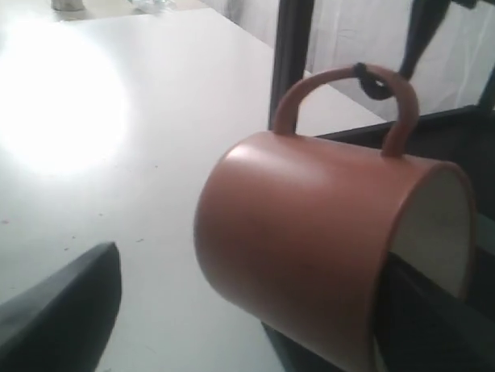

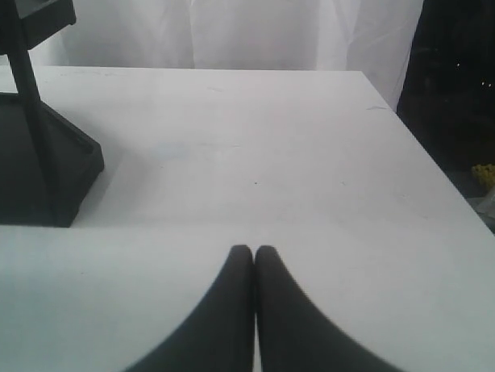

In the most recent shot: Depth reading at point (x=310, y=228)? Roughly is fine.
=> Relative to the camera, point (x=310, y=228) sits at a depth of 378mm.
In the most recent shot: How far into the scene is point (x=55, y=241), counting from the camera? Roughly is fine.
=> In camera coordinates, point (x=55, y=241) has a depth of 335mm.
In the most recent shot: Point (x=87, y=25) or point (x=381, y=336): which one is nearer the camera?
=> Measured from the camera, the closer of point (x=87, y=25) and point (x=381, y=336) is point (x=381, y=336).
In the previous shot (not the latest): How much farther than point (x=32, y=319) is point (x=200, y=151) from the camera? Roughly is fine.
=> Relative to the camera, point (x=200, y=151) is deeper than point (x=32, y=319) by 509mm.
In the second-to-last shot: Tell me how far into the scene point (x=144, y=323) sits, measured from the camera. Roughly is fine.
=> The scene depth at point (x=144, y=323) is 367mm.
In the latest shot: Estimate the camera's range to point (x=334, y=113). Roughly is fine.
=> From the lens, point (x=334, y=113) is about 605mm away.
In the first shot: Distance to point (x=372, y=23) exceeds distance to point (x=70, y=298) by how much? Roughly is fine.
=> The difference in camera distance, point (x=372, y=23) minus point (x=70, y=298), is 794mm.
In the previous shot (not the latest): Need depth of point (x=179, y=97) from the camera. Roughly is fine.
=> The camera sees point (x=179, y=97) at a depth of 704mm.
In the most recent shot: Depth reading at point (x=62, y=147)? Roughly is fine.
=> Relative to the camera, point (x=62, y=147) sits at a depth of 414mm.
